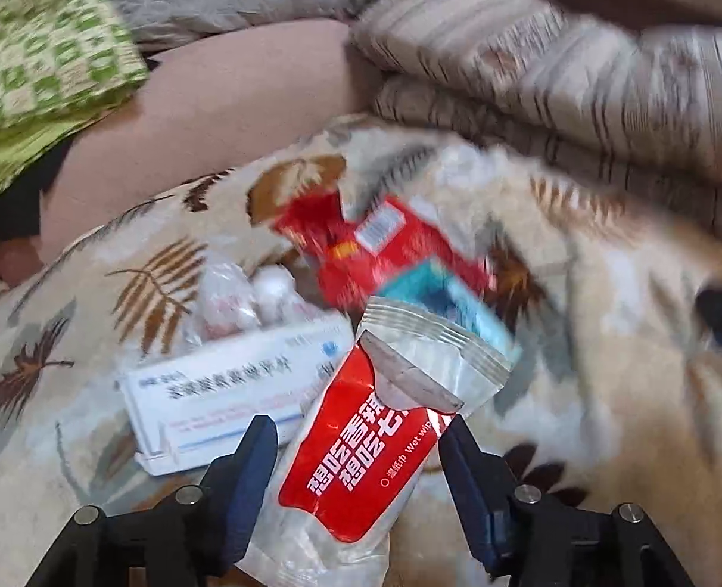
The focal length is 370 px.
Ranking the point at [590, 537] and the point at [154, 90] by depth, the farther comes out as the point at [154, 90].
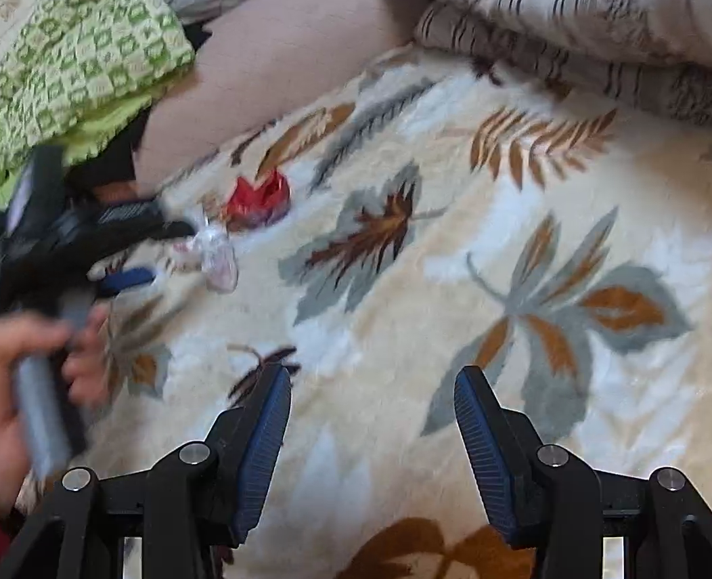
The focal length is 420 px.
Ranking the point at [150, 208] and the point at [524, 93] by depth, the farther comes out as the point at [524, 93].
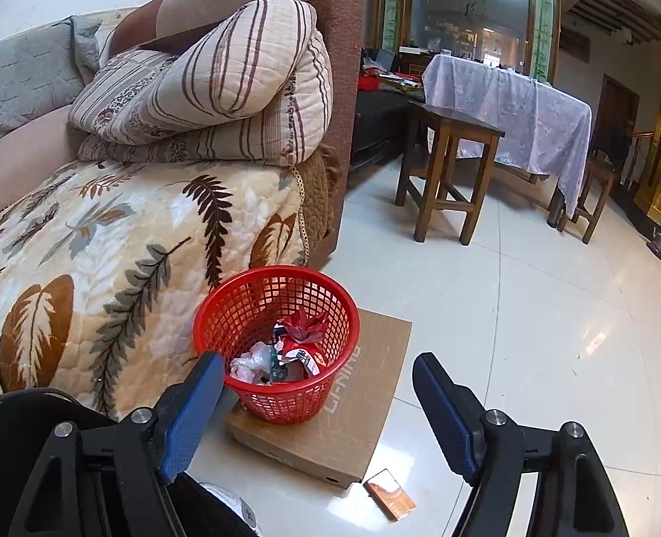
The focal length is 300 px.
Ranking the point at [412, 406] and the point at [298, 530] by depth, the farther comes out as the point at [412, 406].
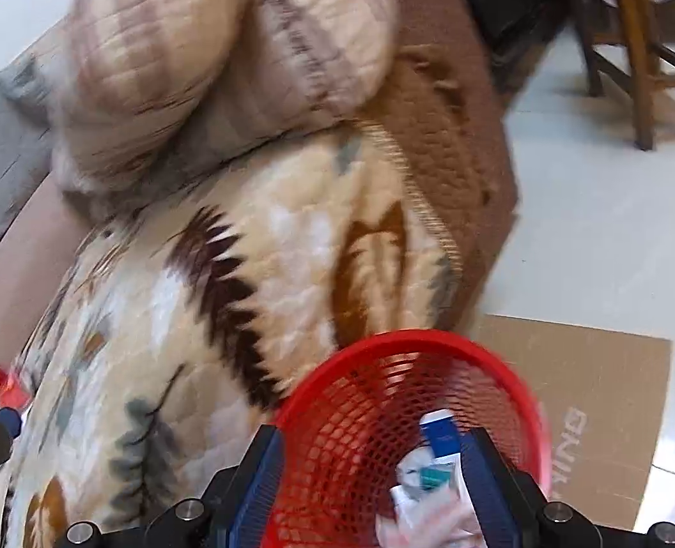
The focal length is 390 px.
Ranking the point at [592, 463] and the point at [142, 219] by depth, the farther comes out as the point at [142, 219].
